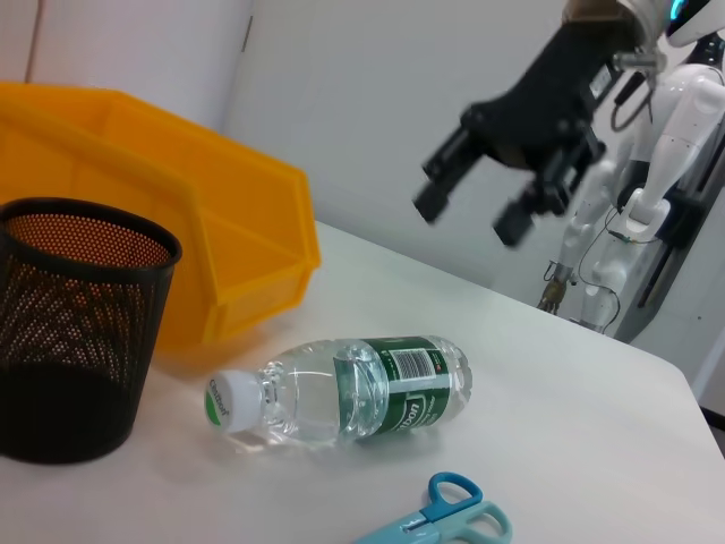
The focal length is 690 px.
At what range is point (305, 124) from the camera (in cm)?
85.6

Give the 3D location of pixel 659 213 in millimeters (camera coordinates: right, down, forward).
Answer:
(770, -156, 1760)

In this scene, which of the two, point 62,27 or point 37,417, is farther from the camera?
point 62,27

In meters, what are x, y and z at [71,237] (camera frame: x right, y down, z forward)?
(-0.144, -0.019, 0.354)

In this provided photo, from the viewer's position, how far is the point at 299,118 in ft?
2.81

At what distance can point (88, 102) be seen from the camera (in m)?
0.53

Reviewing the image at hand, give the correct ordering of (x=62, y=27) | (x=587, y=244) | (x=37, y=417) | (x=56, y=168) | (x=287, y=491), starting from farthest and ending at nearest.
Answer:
1. (x=587, y=244)
2. (x=62, y=27)
3. (x=56, y=168)
4. (x=287, y=491)
5. (x=37, y=417)

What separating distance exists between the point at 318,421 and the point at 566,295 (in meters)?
2.13

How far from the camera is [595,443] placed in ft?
1.73

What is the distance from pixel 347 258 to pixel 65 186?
1.196ft

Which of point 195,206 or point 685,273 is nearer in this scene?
point 195,206

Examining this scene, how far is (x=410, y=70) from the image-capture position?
806 mm

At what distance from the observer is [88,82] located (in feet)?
1.86

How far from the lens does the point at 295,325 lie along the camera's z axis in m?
0.55

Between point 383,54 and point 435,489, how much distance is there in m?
0.57

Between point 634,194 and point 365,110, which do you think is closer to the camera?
point 365,110

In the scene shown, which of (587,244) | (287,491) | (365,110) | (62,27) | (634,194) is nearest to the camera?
(287,491)

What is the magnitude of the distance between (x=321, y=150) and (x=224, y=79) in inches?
5.56

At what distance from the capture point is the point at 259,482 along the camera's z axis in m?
0.36

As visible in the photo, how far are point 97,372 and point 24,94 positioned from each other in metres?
0.25

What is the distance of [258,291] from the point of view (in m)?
0.44

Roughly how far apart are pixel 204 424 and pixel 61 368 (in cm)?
10.2

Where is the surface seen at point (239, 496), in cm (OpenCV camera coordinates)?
(-5.7, 11.0, 34.4)
